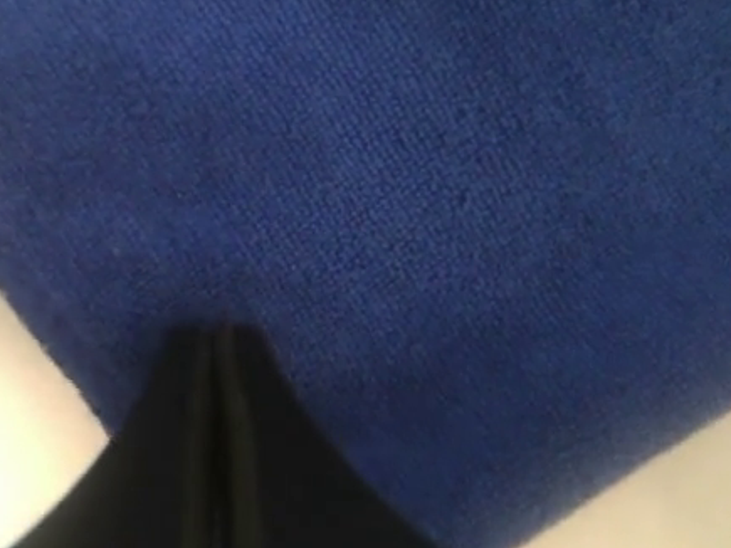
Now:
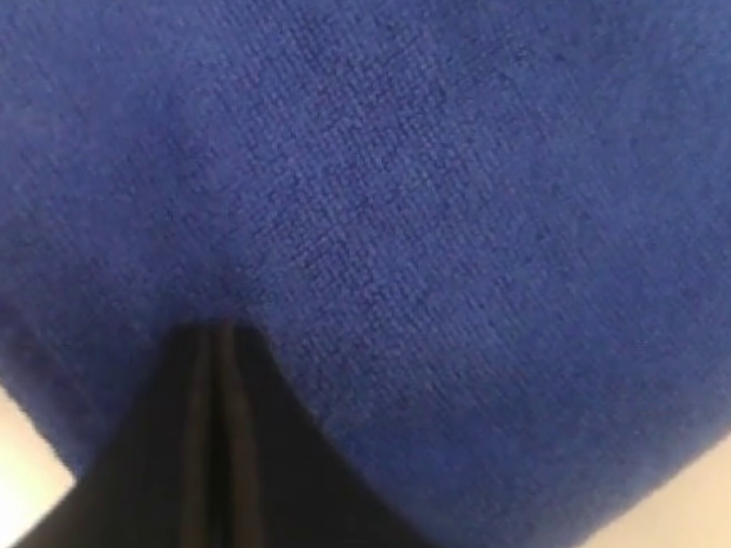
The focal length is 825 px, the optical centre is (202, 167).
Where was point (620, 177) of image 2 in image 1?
out of view
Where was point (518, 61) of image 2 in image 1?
out of view
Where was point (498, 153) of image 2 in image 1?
out of view
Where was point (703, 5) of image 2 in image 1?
out of view
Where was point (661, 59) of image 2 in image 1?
out of view
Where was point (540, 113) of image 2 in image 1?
out of view
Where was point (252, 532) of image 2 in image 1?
on the gripper
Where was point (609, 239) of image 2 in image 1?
out of view
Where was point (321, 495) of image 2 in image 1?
on the gripper
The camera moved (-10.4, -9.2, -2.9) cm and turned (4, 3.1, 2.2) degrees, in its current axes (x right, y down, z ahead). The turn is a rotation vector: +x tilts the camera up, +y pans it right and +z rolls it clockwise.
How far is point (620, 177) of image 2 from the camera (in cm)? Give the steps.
In image 1: out of view, so can't triangulate
Depth by eye ≈ 13.1 cm
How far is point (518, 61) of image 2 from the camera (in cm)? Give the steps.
In image 1: out of view, so can't triangulate
Depth by eye ≈ 12.7 cm
